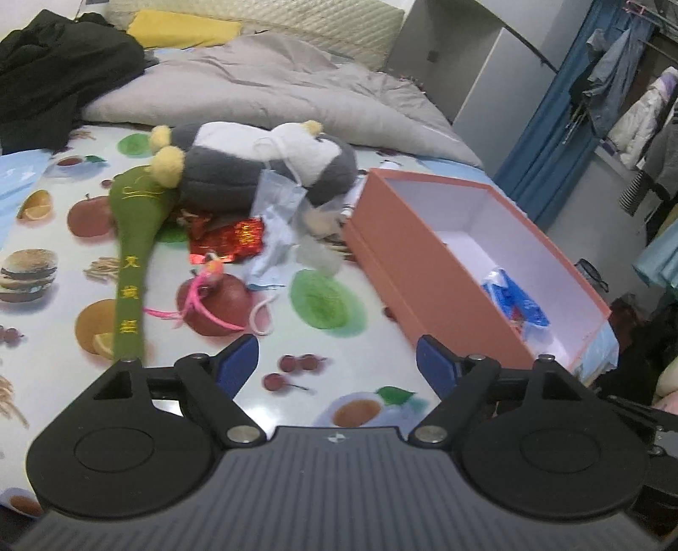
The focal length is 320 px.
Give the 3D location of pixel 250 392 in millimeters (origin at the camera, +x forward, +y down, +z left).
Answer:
(260, 113, 78)

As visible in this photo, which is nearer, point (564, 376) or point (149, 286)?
point (564, 376)

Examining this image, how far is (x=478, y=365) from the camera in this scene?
0.305 feet

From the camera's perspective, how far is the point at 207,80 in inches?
26.01

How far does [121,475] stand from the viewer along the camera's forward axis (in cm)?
3.9

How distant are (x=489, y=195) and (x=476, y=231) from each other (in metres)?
0.08

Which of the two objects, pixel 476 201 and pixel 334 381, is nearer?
pixel 334 381

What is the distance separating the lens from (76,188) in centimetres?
34.3

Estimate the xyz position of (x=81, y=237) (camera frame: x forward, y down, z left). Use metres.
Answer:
(0.299, -0.036, 0.321)

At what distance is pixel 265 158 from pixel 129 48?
0.60 meters

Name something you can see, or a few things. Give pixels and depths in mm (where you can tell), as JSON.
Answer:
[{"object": "orange box", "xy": [424, 271], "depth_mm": 341}, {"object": "mask", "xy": [276, 221], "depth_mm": 399}, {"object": "bed", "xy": [64, 382]}]

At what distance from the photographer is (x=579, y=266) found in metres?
1.70

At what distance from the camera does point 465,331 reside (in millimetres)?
297

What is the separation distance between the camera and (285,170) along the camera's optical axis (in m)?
0.42

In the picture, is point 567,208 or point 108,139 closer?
point 108,139

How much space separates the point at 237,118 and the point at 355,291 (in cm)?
42.8

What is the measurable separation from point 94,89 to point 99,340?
559 mm

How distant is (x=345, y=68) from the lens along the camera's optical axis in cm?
110.7
